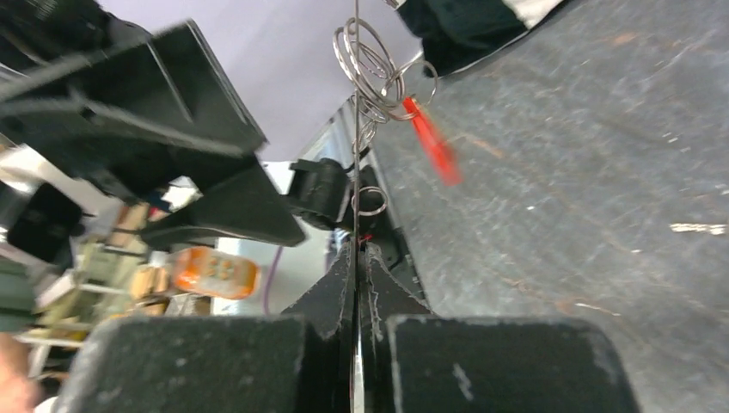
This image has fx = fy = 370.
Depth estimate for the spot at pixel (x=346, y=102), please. The depth is 776 mm.
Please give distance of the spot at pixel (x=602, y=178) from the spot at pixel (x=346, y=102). They're about 532 mm apart.
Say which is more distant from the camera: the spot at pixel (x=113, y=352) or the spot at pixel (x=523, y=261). My answer is the spot at pixel (x=523, y=261).
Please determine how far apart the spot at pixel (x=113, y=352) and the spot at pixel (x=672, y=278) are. Approximately 373 mm.
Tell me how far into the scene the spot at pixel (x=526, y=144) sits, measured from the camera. I'd estimate 428 mm.
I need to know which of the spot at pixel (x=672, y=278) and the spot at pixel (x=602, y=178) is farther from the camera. I'd go with the spot at pixel (x=602, y=178).
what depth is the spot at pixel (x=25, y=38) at Roughly 217 mm.
